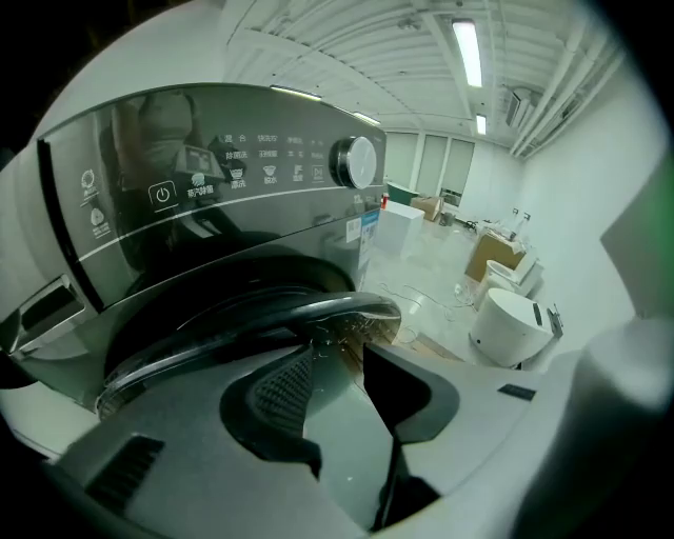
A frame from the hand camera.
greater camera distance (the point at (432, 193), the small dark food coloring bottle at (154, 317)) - Not in this picture
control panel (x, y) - (243, 210)
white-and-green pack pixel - Not visible
